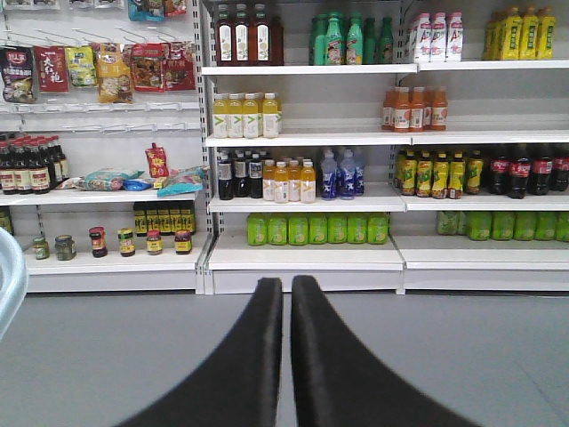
Input: How far do you reckon the spot at 364,244 is from the spot at 363,358 in feet? Answer in JSON.
Output: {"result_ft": 6.8}
Input: Give me the range from the camera to the spot at 364,244. In feet, please. Answer in JSON.
Output: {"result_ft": 7.0}
Input: What depth would a depth sensor at the camera report for the spot at 309,409 in feet? Answer in JSON.
Output: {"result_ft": 0.2}
Input: Taking depth into account, what's the distance between the spot at 309,409 and the spot at 70,209 in feet? Answer in JSON.
Output: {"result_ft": 7.9}
Input: Let me check the distance from the spot at 98,382 to the spot at 407,414. In feet, please. Answer in JSON.
Output: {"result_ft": 5.5}
Input: Say the depth of the spot at 21,41. In feet, please. Answer in JSON.
Output: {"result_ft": 6.8}
